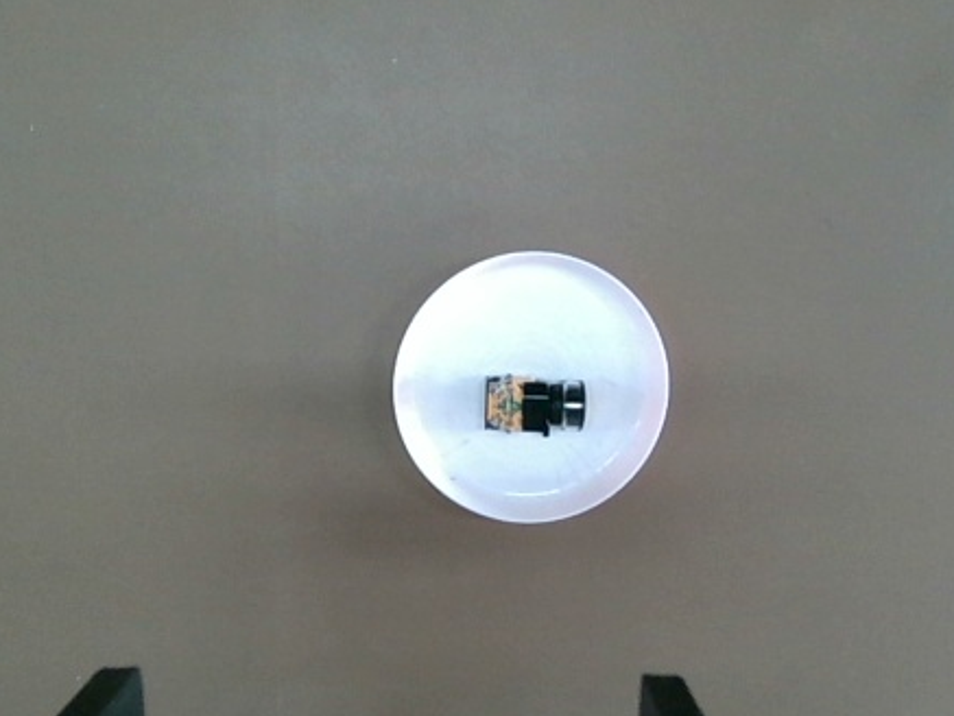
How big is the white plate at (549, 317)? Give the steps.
Physical size ~ 18.4 cm
Opposite edges: (394, 387), (666, 387)
Size in pixels = 666 - 394 = 272 px
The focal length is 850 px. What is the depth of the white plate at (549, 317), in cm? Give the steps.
Depth = focal length * physical size / size in pixels = 850 * 18.4 / 272 = 57.5 cm
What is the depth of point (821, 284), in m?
0.574
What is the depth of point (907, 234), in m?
0.570
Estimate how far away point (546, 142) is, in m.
0.556
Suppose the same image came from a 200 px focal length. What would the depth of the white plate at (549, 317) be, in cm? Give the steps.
Depth = focal length * physical size / size in pixels = 200 * 18.4 / 272 = 13.5 cm
